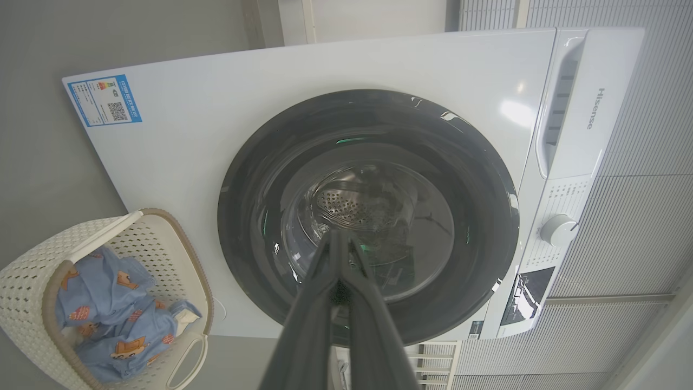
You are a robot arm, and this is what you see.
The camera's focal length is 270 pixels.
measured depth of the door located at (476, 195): 38.4 centimetres
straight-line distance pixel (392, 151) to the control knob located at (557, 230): 30.7 centimetres
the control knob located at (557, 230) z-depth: 43.0 centimetres
